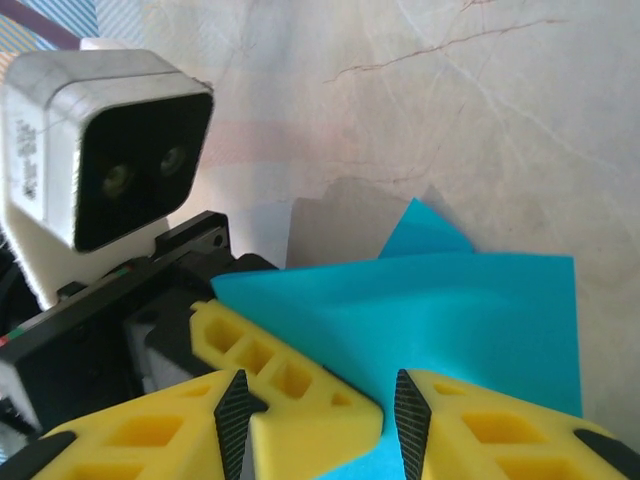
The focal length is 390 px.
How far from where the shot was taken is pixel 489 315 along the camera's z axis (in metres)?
0.09

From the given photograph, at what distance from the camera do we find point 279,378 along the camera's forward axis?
0.11 meters

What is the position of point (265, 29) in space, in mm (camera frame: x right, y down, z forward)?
(-20, -83, 153)

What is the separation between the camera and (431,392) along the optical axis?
0.08 metres

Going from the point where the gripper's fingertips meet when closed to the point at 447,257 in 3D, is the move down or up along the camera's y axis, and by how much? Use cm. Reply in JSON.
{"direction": "up", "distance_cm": 3.1}

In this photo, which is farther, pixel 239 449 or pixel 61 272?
pixel 61 272

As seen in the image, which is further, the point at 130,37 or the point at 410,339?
the point at 130,37

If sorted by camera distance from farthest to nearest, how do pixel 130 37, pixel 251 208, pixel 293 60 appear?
pixel 130 37, pixel 251 208, pixel 293 60

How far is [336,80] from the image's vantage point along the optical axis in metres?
0.12

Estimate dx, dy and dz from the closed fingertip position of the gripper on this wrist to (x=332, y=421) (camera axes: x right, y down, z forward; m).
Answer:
(0.003, 0.013, 0.012)

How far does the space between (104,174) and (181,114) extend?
25 mm

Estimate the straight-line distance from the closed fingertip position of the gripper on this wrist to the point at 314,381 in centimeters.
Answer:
1.8

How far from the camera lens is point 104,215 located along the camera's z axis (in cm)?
9.9

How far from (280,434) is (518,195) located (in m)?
0.08

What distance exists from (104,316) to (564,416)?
111 millimetres

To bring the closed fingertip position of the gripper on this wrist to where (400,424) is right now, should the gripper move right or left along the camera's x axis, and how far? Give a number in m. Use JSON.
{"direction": "right", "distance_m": 0.018}

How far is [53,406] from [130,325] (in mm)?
27

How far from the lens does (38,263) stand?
0.361 ft

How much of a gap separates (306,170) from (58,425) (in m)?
0.11

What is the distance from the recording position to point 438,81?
0.09m

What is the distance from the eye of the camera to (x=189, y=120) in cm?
10.6

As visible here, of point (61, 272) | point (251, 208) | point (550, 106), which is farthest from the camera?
point (251, 208)

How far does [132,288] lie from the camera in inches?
4.60

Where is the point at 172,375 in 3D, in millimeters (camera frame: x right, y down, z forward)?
(-37, 35, 102)

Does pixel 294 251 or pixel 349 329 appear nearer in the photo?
pixel 349 329

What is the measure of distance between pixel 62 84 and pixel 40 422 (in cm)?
8.4

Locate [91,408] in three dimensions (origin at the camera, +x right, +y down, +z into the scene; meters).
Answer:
(-0.065, 0.049, 0.113)
